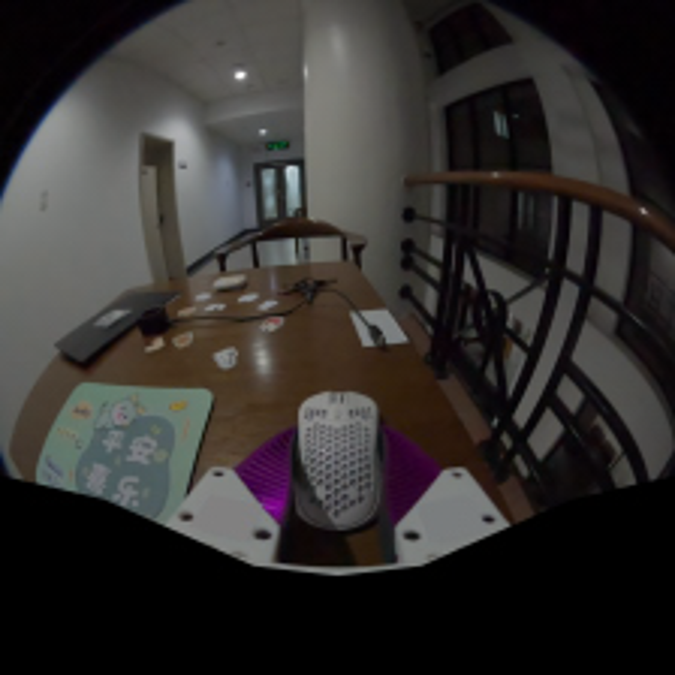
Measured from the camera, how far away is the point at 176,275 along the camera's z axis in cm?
330.4

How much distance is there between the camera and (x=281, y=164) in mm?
5579

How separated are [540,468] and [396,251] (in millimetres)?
1330

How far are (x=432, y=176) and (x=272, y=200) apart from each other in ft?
20.442

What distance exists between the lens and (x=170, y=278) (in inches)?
129.80

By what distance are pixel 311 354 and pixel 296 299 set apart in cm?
17.9

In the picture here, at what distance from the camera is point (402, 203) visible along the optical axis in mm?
1336

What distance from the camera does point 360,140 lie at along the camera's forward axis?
3.851 ft

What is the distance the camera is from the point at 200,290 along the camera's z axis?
537 millimetres

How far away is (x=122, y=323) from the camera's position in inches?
15.25

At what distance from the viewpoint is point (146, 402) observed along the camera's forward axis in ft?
0.750

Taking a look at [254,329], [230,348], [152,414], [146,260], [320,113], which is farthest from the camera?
[146,260]

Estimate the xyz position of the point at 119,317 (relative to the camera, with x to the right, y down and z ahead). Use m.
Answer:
(-0.464, -0.040, 0.410)

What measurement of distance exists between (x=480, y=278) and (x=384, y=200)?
801 mm

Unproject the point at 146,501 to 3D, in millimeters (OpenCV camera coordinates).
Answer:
(-151, 130, 129)

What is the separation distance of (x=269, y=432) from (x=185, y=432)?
8.3 cm

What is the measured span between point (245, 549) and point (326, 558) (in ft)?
0.335

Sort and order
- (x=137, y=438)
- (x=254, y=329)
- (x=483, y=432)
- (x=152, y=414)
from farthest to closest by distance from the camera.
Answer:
(x=483, y=432) > (x=254, y=329) > (x=152, y=414) > (x=137, y=438)

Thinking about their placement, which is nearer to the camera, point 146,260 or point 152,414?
point 152,414

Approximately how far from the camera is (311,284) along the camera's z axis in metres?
0.500

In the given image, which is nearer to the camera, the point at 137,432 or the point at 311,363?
the point at 137,432

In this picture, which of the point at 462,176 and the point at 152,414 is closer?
the point at 152,414

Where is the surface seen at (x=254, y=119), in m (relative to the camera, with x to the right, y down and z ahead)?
(-1.527, -3.986, 3.354)
